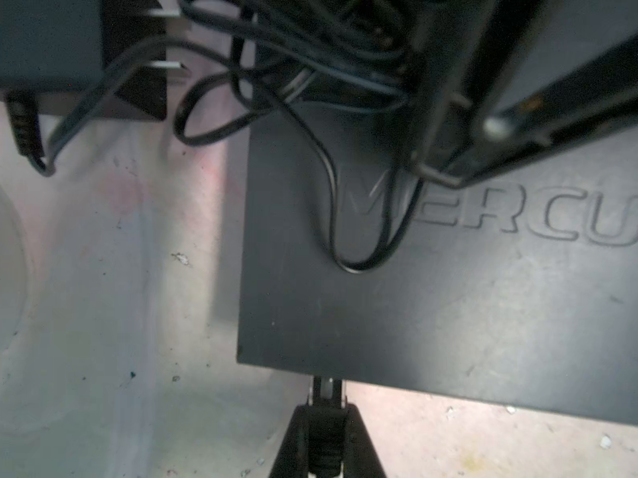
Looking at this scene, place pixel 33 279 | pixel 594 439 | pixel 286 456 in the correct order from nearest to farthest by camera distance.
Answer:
pixel 286 456
pixel 594 439
pixel 33 279

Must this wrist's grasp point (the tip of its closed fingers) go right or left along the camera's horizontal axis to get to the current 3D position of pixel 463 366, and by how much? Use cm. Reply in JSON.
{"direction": "right", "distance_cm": 4.1}

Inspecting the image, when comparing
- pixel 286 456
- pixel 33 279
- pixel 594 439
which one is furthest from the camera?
pixel 33 279

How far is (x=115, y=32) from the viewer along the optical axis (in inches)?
3.23

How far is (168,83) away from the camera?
0.333ft

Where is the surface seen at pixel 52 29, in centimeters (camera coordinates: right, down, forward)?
(-7.2, -5.3, 7.9)

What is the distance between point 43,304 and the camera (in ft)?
0.376

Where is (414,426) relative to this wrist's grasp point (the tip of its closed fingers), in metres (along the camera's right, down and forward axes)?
(0.036, 0.011, 0.010)

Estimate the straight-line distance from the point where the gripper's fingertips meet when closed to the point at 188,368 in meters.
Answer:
0.059

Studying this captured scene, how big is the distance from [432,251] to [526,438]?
0.278 feet

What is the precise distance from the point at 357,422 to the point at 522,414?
6.8cm

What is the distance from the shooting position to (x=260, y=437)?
107 millimetres

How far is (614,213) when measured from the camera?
0.073m

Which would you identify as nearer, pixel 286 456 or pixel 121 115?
pixel 286 456

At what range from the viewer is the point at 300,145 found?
0.253 feet

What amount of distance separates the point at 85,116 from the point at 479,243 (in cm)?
11.8

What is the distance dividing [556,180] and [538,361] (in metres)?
0.048

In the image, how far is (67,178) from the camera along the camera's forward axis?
0.357 ft

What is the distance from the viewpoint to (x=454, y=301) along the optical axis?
0.076 metres

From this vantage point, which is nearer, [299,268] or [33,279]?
[299,268]

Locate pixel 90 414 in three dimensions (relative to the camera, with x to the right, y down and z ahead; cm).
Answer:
(-10.2, 7.3, 11.6)

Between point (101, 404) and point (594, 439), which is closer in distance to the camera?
point (594, 439)

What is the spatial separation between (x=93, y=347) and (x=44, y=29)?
10.5 cm

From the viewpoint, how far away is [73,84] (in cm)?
8.1

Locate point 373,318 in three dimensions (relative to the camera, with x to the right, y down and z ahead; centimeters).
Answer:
(1.6, 2.2, 7.6)

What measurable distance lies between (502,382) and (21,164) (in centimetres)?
18.6

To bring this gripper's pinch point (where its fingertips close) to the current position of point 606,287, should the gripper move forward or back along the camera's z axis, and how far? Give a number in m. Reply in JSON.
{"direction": "back", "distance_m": 0.017}
